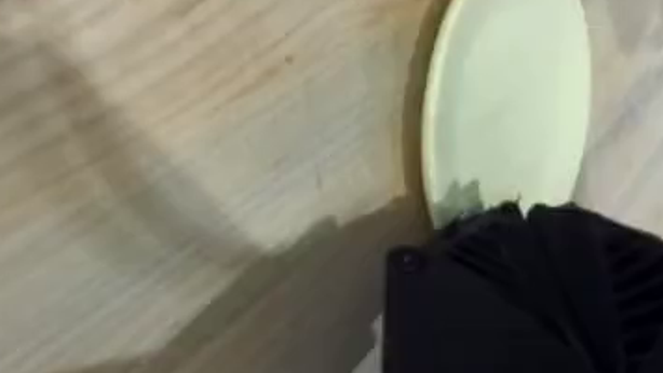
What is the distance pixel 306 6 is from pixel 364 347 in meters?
0.096

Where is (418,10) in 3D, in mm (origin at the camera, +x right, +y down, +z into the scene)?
(25, -50, 189)

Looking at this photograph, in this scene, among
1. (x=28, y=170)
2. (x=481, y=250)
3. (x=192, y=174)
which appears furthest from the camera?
(x=481, y=250)

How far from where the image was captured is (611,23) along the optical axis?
300mm

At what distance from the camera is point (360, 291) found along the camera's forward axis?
0.189 m

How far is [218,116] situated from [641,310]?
0.327 ft

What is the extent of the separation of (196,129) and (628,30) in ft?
0.826

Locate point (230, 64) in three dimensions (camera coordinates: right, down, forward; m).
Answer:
(-0.021, -0.026, 0.143)

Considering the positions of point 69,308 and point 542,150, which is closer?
point 69,308

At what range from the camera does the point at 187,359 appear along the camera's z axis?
0.482 feet

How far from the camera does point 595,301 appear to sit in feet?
0.475

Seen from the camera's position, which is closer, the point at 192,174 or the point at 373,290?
the point at 192,174

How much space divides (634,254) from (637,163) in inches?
8.39

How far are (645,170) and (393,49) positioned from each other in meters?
0.240

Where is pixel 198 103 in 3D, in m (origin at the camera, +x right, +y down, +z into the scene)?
(-0.027, -0.017, 0.139)

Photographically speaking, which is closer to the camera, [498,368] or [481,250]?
[498,368]

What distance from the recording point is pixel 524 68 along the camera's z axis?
0.760 ft

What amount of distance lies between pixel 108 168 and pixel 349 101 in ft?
0.221

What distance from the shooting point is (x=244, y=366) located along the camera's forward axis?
16.0 cm

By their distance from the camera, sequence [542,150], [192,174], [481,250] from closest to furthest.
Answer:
[192,174]
[481,250]
[542,150]

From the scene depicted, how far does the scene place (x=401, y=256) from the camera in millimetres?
161

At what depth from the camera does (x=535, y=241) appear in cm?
16.7

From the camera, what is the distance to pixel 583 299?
0.146m
